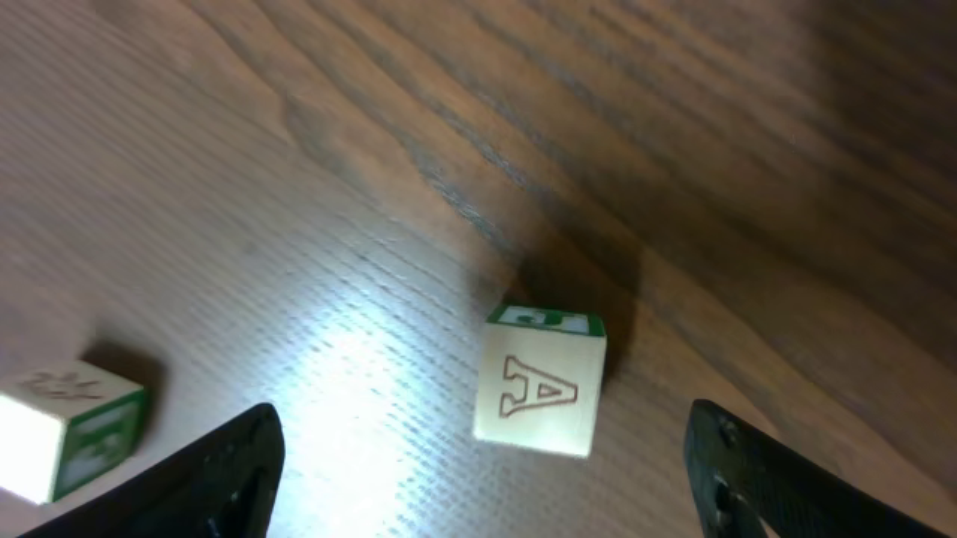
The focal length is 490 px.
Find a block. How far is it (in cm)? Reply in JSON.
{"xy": [543, 344], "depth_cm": 11.7}
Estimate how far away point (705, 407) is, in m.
0.090
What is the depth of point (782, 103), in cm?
12.9
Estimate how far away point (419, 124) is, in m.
0.146
